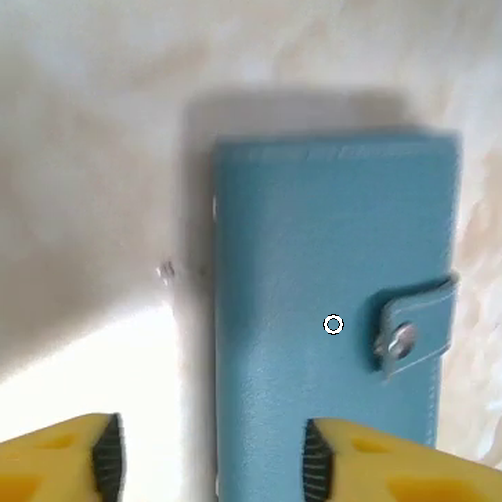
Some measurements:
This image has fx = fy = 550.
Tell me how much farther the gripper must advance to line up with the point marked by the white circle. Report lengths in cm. 4.2 centimeters
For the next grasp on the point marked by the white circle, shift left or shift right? Right
